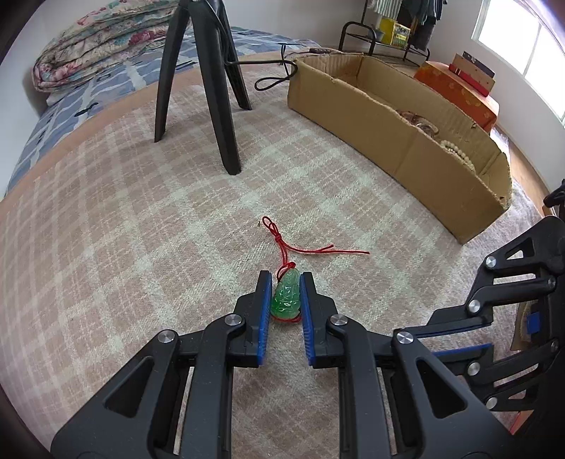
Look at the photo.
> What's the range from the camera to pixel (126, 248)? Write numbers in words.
one hundred thirty-two millimetres
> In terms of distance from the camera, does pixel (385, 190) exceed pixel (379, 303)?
yes
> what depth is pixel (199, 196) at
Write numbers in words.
one hundred sixty-one millimetres
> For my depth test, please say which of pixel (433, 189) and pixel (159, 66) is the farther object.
pixel (159, 66)
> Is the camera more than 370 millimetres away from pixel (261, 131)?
no
